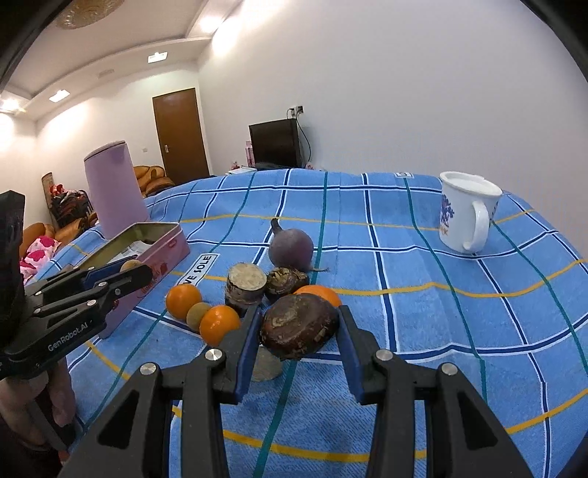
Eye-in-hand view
> Taking x to grow rightward, would the offset dx = x_centre - x_object for the white mug be positive or negative?
negative
> If a person described the small greenish-brown fruit near <199, 309> as being to the left of the dark brown fruit near <298, 324> here, did they make an error?
no
> In a depth visualization where nearer surfaces are drawn brighter, which would appear darker, the white mug or the dark brown fruit near <298, 324>?
the white mug
> Which of the small greenish-brown fruit near <199, 309> or the white mug sits with a smaller gap to the image's upper border?
the white mug
> Pulled directly away from the camera, would the white mug lead the way ahead of the dark brown fruit near <298, 324>?
yes
> From the camera, which is not to the right of the other, the dark rough-shelled fruit near <284, 281> or the white mug?
the dark rough-shelled fruit
